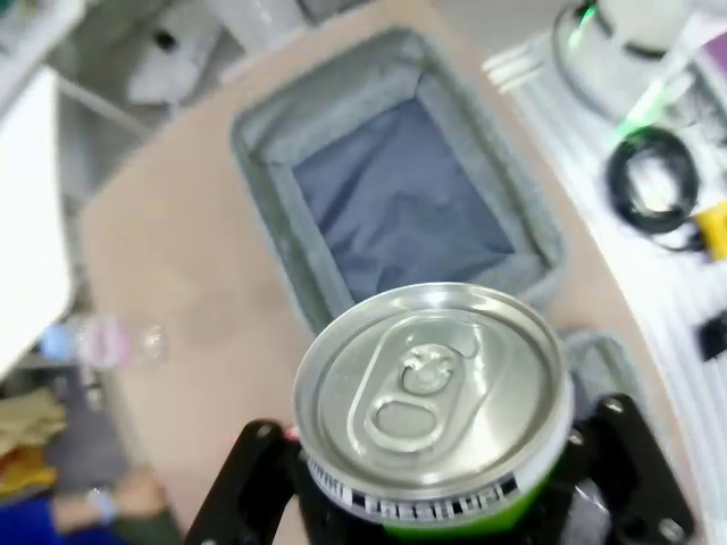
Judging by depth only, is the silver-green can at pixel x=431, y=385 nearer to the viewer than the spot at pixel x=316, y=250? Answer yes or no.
yes
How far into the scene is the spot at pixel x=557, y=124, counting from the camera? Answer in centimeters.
53.2 cm
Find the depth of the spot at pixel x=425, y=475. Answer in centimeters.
7.2 cm
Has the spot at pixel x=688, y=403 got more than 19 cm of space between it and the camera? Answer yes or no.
yes
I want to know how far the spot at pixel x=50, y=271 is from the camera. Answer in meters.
0.566 m
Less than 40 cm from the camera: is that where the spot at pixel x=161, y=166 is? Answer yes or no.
no
